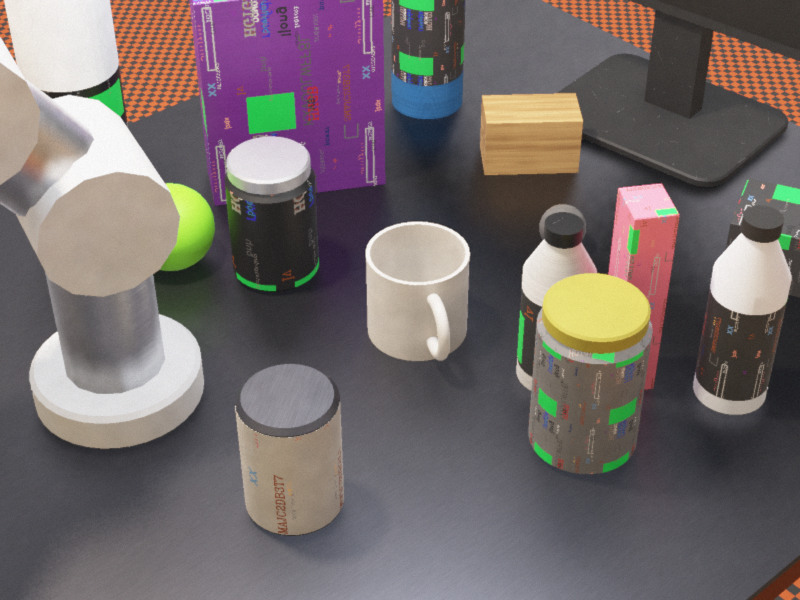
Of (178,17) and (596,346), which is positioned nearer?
(596,346)

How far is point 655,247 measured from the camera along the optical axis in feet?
3.474

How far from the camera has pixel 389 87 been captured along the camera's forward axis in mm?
1529

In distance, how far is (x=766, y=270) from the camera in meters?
1.049

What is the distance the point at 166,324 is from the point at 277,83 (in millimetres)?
263

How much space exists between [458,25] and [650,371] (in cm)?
46.4

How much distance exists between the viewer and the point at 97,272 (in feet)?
3.291

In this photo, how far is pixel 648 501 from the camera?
1059 millimetres

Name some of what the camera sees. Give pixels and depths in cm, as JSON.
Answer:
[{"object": "bottle", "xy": [744, 316], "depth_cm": 106.7}, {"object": "mug", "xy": [417, 306], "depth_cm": 114.5}]

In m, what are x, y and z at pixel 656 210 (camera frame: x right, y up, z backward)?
(0.191, 0.067, -1.047)

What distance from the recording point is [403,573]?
100.6 centimetres

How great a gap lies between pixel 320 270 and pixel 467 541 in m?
0.345

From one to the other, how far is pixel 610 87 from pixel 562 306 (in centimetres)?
55.1

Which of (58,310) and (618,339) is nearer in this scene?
(618,339)

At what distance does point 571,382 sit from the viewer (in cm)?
101.8

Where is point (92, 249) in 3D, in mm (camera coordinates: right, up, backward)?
(-216, 36, -990)

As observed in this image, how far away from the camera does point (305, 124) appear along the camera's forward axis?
1.322 meters
